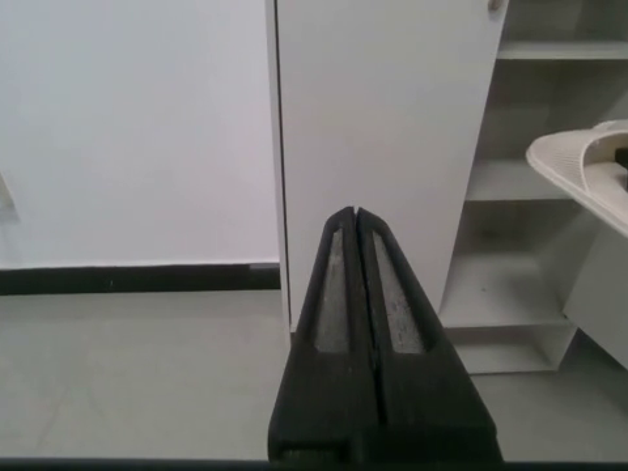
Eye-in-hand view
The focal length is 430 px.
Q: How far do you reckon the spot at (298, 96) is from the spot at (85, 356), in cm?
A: approx 63.7 centimeters
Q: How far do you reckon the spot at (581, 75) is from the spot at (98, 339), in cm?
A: approx 94.0 centimeters
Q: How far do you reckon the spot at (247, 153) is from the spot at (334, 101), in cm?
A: approx 32.4 centimeters
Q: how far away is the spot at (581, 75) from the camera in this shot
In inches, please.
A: It's 25.0 inches away.
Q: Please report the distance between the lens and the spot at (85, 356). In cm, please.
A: Maybe 78.2 centimeters.
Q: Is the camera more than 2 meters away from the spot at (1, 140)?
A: No.
